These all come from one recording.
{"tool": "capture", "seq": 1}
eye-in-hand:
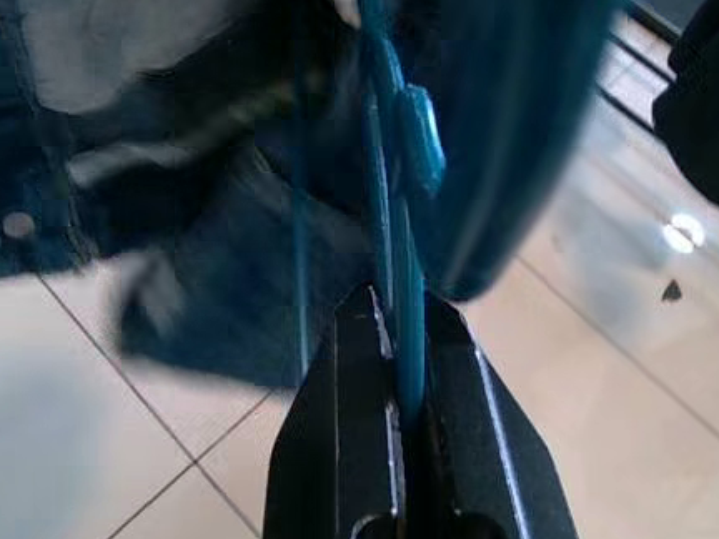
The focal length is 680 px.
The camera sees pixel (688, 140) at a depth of 90 centimetres.
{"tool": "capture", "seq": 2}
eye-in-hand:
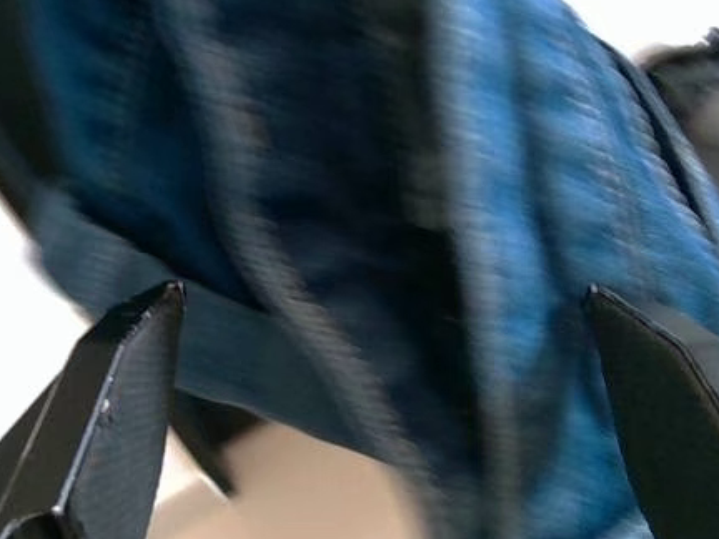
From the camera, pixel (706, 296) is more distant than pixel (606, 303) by 2 centimetres.
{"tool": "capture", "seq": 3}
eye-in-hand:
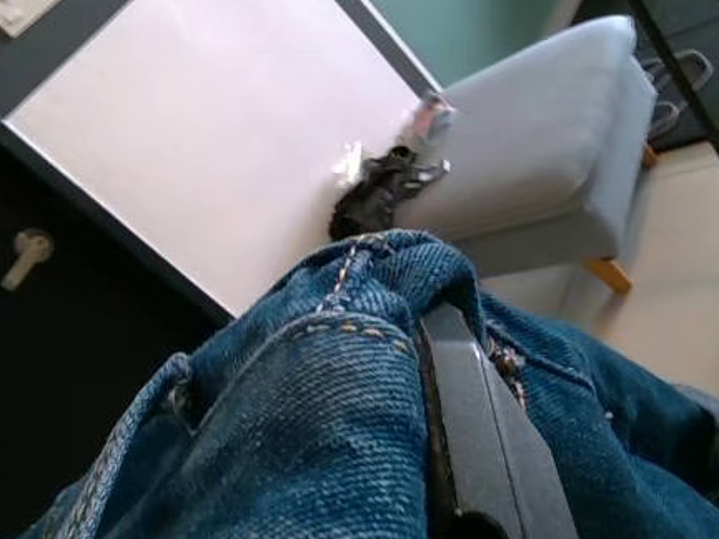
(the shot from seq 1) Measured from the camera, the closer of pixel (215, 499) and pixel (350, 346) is pixel (350, 346).
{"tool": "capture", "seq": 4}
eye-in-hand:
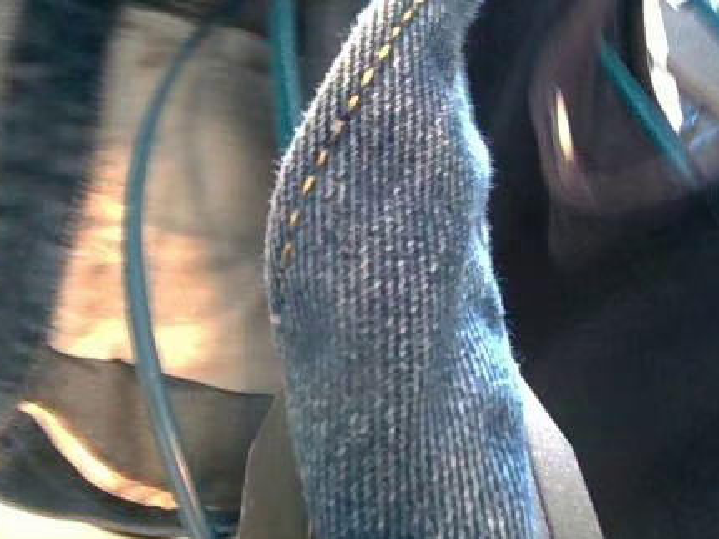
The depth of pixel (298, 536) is 6 centimetres.
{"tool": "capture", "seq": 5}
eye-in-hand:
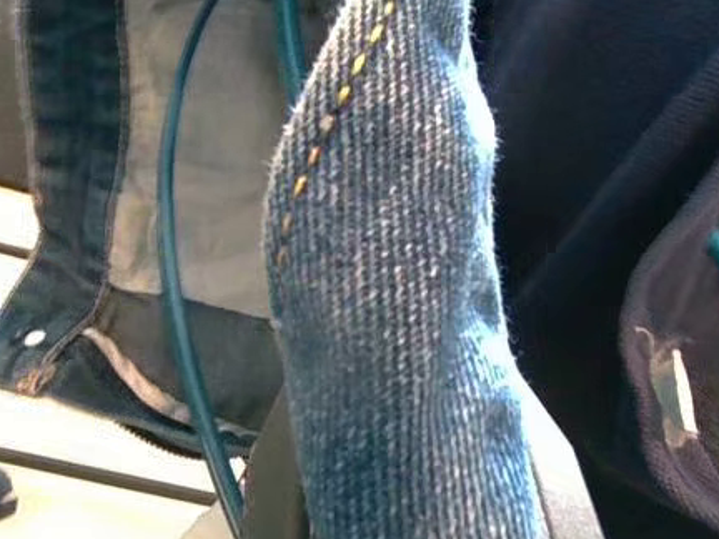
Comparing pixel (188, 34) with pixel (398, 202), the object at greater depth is pixel (188, 34).
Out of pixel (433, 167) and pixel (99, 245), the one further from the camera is pixel (99, 245).
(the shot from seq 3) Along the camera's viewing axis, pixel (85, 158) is 113 centimetres out.
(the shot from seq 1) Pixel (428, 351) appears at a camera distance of 8 centimetres.
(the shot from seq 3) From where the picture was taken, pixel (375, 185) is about 132 centimetres away.
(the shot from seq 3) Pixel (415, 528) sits 7 centimetres from the camera.
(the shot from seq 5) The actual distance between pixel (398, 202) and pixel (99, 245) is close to 17 centimetres.
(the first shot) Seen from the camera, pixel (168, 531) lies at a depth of 82 centimetres.
